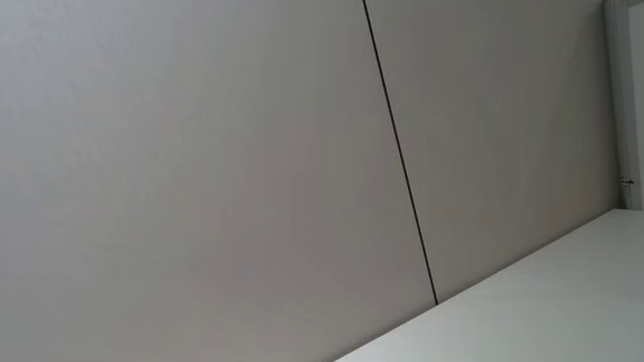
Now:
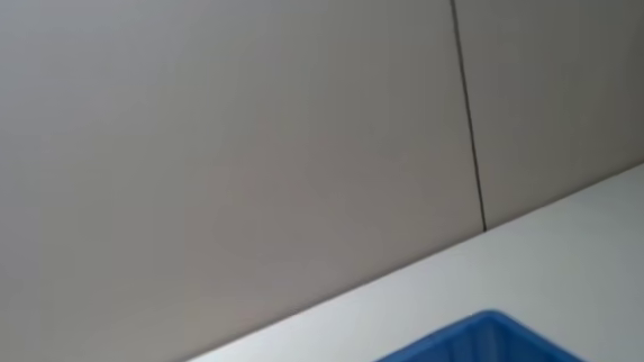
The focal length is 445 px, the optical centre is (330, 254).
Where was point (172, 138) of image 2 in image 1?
[106, 234]
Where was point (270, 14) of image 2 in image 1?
[207, 107]
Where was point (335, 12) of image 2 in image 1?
[272, 104]
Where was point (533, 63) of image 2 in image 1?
[466, 141]
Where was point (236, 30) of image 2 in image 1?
[172, 124]
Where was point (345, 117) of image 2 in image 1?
[288, 202]
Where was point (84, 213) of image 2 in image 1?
[6, 319]
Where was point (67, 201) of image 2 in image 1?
out of view
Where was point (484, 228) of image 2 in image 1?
[436, 301]
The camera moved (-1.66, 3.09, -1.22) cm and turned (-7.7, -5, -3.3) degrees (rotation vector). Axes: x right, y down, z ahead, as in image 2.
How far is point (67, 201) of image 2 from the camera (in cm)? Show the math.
Match in image 1: out of view, so can't triangulate
Estimated depth ≈ 45.5 cm
